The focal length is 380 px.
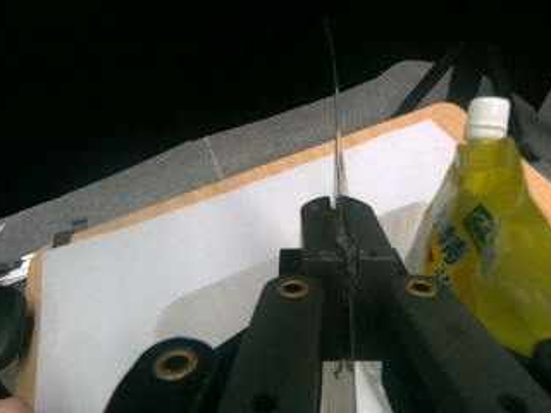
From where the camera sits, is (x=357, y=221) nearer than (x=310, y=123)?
Yes

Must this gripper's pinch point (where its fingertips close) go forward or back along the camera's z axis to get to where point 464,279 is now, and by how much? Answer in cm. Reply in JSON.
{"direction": "forward", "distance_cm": 8.1}

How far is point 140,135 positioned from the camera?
124.2 cm

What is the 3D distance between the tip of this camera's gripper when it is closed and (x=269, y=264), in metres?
0.168

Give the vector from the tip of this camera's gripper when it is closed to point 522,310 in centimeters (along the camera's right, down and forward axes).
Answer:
(8.2, 3.5, 3.0)

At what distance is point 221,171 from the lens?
139.2 cm

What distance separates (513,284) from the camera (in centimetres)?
14.7

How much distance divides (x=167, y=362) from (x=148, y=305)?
0.346 meters

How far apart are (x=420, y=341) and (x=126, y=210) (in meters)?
1.396

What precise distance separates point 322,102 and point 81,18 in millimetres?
898

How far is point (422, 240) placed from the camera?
237 mm

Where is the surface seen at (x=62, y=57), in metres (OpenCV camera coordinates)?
(-0.548, -0.386, 1.000)

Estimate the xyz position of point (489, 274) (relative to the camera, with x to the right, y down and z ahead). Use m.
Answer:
(0.100, 0.032, 0.167)

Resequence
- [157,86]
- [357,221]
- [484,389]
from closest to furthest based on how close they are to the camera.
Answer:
[484,389] → [357,221] → [157,86]

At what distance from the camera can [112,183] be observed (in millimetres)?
1441

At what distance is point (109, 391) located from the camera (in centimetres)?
33.2

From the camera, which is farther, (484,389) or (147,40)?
(147,40)

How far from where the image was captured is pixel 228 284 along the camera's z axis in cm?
27.4

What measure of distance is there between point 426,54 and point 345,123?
43.2cm

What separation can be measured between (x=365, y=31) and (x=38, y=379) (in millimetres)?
1294

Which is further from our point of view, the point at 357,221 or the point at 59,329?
the point at 59,329

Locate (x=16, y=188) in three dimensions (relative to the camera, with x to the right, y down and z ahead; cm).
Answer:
(-81.8, -5.8, 123.6)

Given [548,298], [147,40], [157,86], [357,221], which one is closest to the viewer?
[357,221]

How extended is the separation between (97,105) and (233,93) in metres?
0.408

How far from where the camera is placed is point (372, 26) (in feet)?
4.110

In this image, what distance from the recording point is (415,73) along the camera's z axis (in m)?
1.575

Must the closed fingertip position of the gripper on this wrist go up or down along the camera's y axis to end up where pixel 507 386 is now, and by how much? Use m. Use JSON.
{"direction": "down", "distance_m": 0.017}
